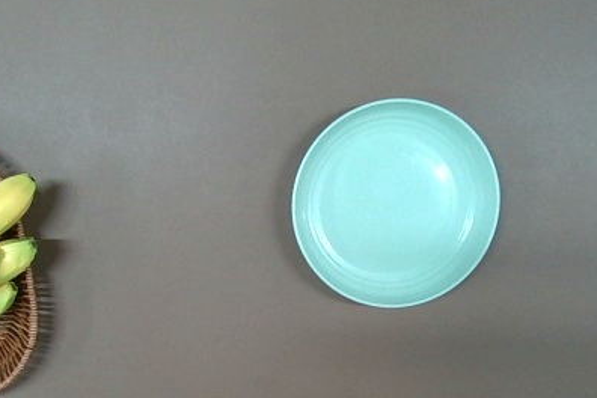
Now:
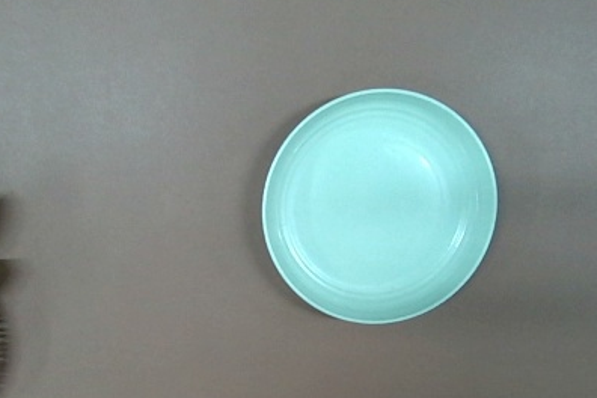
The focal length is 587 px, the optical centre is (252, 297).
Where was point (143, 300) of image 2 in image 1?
[180, 281]
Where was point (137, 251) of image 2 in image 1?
[177, 236]
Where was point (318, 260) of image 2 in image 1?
[339, 249]
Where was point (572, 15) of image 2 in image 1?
[567, 43]
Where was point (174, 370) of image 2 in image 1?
[204, 346]
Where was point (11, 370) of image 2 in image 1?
[56, 341]
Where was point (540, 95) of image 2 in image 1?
[539, 111]
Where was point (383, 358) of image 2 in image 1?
[394, 342]
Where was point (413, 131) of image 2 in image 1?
[427, 138]
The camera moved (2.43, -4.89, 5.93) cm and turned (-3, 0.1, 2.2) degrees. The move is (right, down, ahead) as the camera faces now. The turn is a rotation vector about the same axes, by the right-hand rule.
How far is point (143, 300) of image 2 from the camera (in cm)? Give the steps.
Match in image 1: (180, 281)
Lens distortion: small
Corrected for the turn = (180, 281) rotated by (3, -0.1, -2.2) degrees = (178, 253)
Parallax in y = 253 - 300 = -47 px
Pixels from centre = 253 - 297 = -44 px
Depth = (focal length * move down - pixels from centre * move ahead) / parallax = (587 * (-4.89) - (-44) * 5.93) / (-47) = (-2870.43 - (-260.92)) / (-47) = -2609.51 / (-47) = 55.5 cm
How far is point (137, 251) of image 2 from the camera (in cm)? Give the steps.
Match in image 1: (177, 236)
Lens distortion: small
Corrected for the turn = (177, 236) rotated by (3, -0.1, -2.2) degrees = (173, 208)
Parallax in y = 208 - 251 = -43 px
Pixels from centre = 208 - 297 = -89 px
Depth = (focal length * move down - pixels from centre * move ahead) / parallax = (587 * (-4.89) - (-89) * 5.93) / (-43) = (-2870.43 - (-527.77)) / (-43) = -2342.66 / (-43) = 54.5 cm
